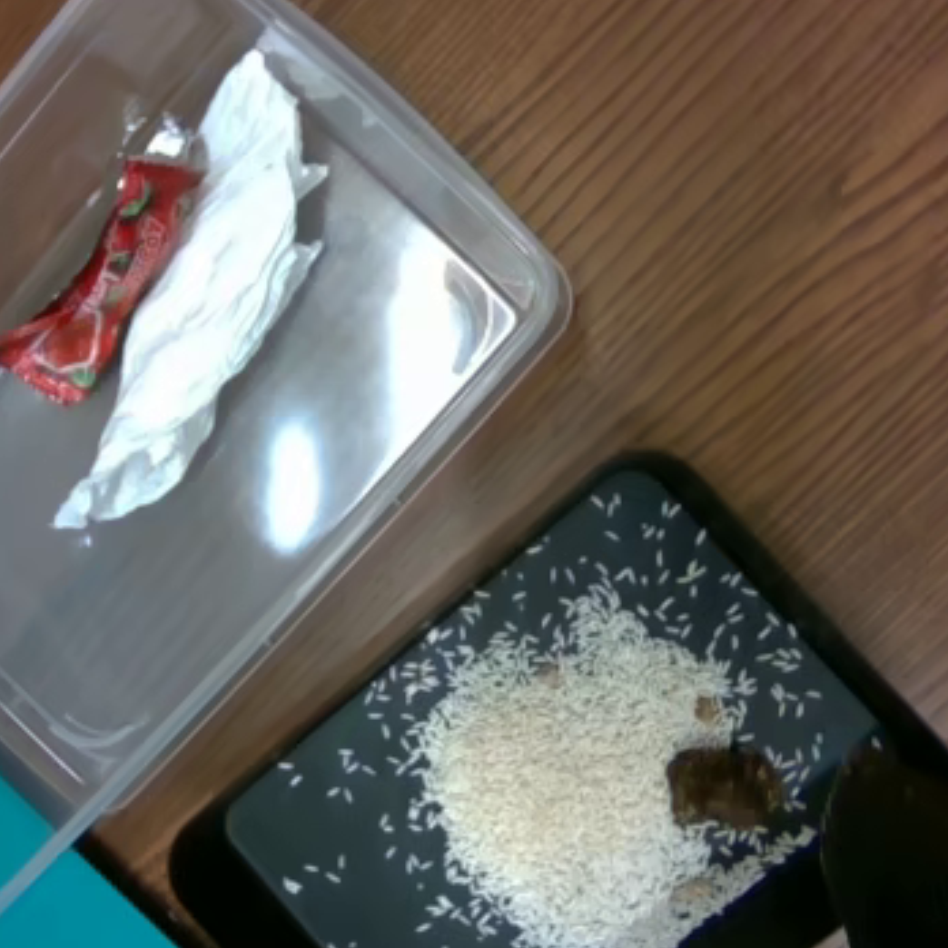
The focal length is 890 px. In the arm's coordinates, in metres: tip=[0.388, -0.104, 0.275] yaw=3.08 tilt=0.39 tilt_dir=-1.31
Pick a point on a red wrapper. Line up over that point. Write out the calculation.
Red wrapper: pixel (58, 350)
Going straight down, the gripper lands at: (488, 508)
Gap right in the image: about -0.180 m
Gap up in the image: about 0.067 m
Image right, in the arm's axes = (cos(yaw), sin(yaw)) = (cos(3.08), sin(3.08)) = (-0.998, 0.062)
Image up, in the arm's axes = (-sin(yaw), cos(yaw)) = (-0.062, -0.998)
Move = gap right * image right + gap up * image up = -0.180 * (-0.998, 0.062) + 0.067 * (-0.062, -0.998) = (0.175, -0.078) m
Goal = tip + move = (0.388, -0.104) + (0.175, -0.078) = (0.563, -0.182) m
Distance to move = sqrt(0.175^2 + (-0.078)^2) = 0.192 m
Lined up already (within 0.02 m)? 0.192 >= 0.02, so no
